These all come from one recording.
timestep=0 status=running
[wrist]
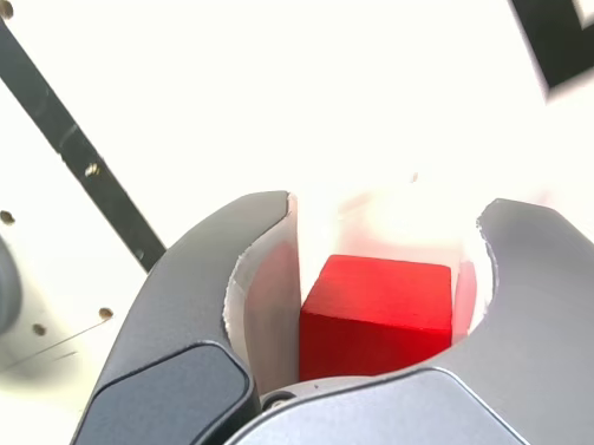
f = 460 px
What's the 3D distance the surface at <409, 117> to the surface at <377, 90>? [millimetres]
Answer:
approximately 16 millimetres
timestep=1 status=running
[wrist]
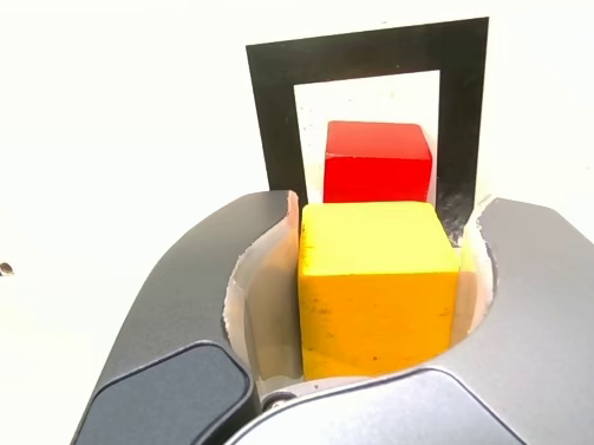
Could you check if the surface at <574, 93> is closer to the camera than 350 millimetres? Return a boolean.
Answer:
true
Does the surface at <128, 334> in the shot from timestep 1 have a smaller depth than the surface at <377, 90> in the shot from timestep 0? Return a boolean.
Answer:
true
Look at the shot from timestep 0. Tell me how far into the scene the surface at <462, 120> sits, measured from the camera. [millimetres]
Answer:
approximately 171 millimetres
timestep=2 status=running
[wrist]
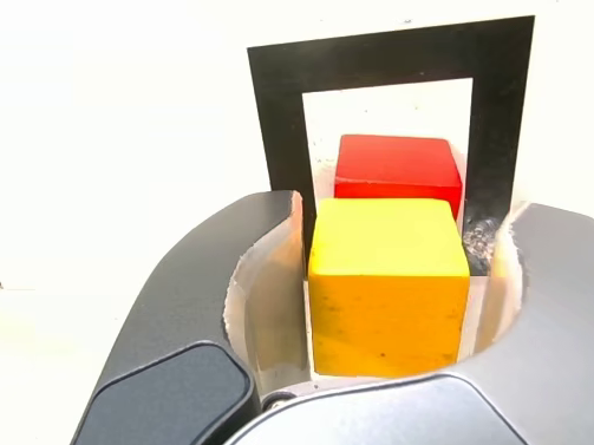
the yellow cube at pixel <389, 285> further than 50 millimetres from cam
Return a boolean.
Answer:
true
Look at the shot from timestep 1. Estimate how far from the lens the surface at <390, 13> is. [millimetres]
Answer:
approximately 184 millimetres
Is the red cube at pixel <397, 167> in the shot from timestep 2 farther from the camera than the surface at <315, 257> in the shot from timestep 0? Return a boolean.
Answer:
false
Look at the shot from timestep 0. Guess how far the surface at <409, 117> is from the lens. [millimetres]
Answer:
approximately 175 millimetres
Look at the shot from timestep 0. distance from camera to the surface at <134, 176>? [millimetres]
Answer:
approximately 211 millimetres
